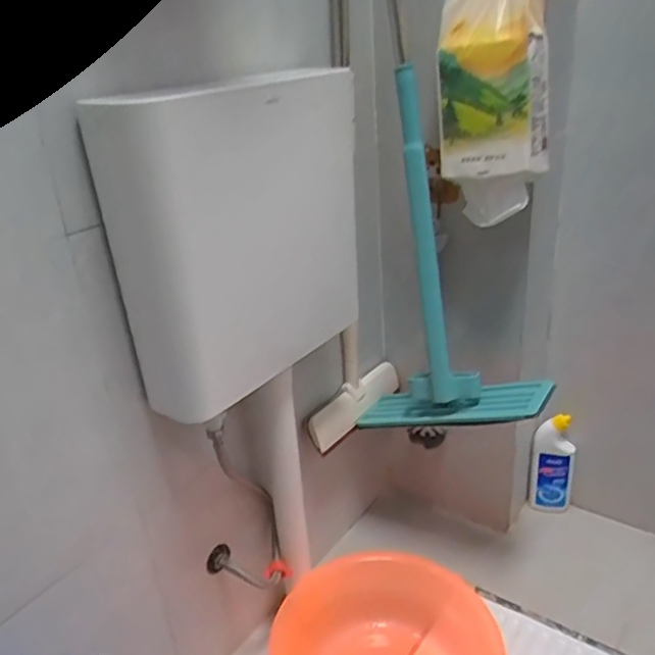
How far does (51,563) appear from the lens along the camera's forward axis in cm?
74.9

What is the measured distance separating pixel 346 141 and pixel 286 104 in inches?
5.21

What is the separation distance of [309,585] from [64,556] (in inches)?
16.00

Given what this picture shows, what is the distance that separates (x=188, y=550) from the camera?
3.038 feet

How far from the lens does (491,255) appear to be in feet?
3.425

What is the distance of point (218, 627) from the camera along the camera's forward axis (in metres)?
0.999

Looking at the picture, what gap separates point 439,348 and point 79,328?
53.3 cm

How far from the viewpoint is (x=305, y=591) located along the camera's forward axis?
1002mm

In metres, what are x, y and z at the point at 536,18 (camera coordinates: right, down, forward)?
(0.273, -0.404, 0.811)

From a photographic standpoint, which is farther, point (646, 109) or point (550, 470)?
point (550, 470)

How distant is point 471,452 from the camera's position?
1.255 metres

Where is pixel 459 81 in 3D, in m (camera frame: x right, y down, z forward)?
(0.184, -0.343, 0.863)

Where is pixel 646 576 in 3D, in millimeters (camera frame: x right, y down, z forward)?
(600, 469, 1165)

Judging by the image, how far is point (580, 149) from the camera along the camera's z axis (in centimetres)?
96.6

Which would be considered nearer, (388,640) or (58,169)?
(58,169)

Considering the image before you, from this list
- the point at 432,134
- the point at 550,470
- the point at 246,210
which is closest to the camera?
the point at 246,210

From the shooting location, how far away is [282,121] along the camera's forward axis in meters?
0.738

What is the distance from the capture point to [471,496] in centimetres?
129.0

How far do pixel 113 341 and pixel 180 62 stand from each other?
353 mm

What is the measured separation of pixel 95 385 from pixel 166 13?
45.7 cm

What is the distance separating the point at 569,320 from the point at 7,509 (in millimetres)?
902

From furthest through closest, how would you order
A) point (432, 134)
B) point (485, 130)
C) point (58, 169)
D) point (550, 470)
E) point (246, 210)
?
point (550, 470) > point (432, 134) > point (485, 130) > point (246, 210) > point (58, 169)

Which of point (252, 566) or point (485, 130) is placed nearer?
point (485, 130)
